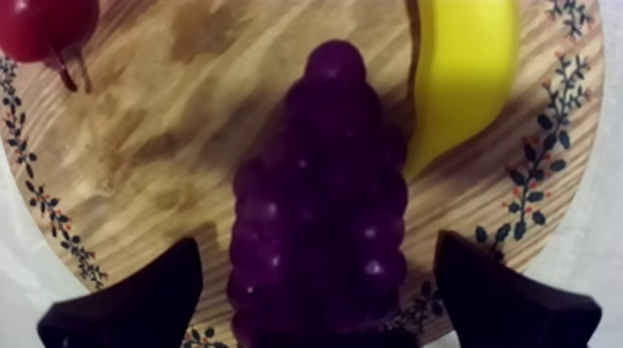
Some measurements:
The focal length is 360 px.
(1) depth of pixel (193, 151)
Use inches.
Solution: The camera is 6.2 inches from pixel (193, 151).
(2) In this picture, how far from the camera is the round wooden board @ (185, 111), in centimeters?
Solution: I'd say 15.3 centimeters.
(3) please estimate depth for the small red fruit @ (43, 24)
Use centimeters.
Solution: It's 11.5 centimeters away.
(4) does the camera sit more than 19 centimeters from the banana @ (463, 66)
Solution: no
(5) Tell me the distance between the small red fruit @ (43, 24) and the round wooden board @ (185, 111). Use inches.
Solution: My estimate is 3.3 inches.
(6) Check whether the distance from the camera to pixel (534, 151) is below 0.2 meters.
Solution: yes
